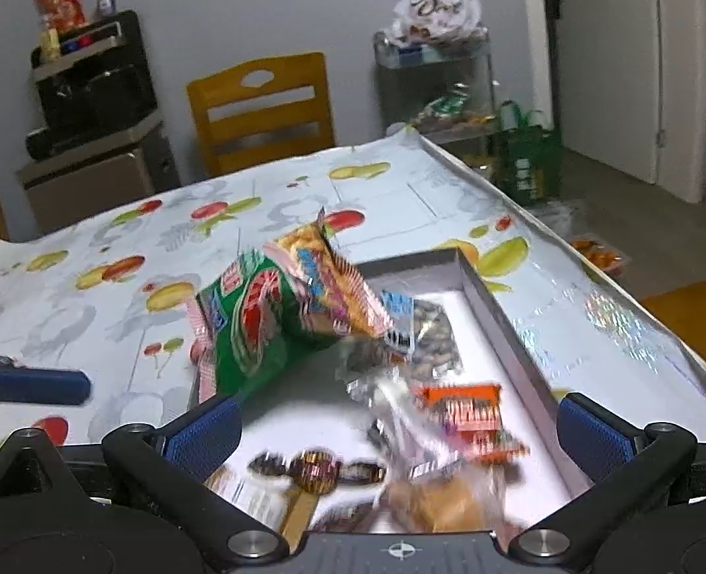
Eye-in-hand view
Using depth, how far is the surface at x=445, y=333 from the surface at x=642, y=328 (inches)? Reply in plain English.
The Euclidean distance from the surface at x=445, y=333 to the surface at x=642, y=328 measures 5.1 in.
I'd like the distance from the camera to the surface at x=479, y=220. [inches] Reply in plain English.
Seen from the camera, the surface at x=479, y=220 lies at a depth of 18.2 in.
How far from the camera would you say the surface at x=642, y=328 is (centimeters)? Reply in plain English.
The camera is separated from the surface at x=642, y=328 by 26.6 cm.
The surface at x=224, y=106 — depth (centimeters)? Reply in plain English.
Measured from the camera, the surface at x=224, y=106 is 145.4 cm away.
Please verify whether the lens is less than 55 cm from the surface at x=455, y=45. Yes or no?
no
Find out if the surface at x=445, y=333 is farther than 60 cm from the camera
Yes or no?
no
